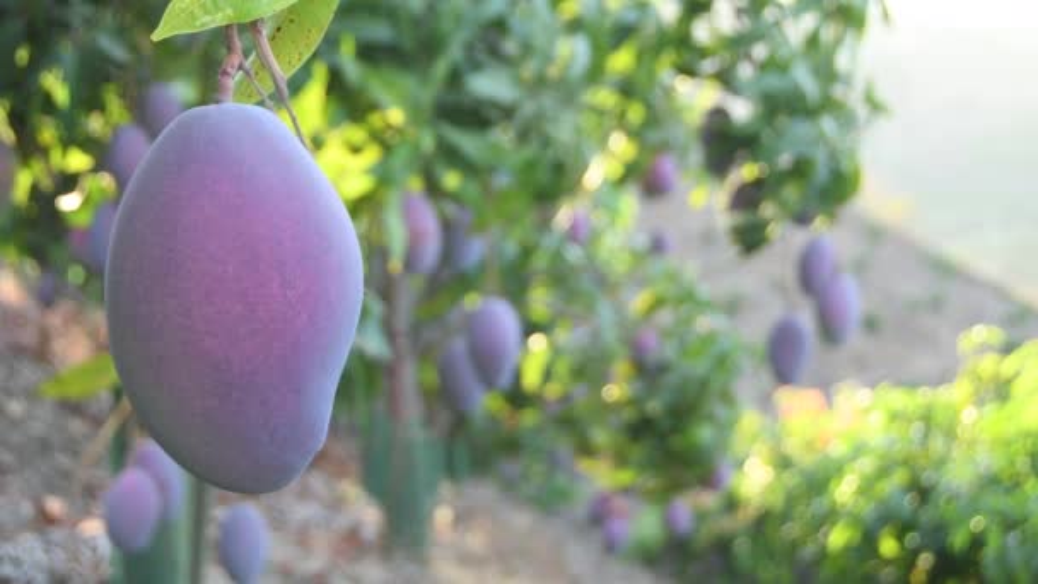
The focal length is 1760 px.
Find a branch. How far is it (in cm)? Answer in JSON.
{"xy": [274, 72], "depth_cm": 58.1}
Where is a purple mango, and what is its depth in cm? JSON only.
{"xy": [233, 296], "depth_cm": 58.9}
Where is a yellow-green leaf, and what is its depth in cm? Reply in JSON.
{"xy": [82, 379], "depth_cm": 110.0}
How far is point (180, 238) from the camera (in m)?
0.594
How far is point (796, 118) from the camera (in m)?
1.310
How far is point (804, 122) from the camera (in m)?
1.306
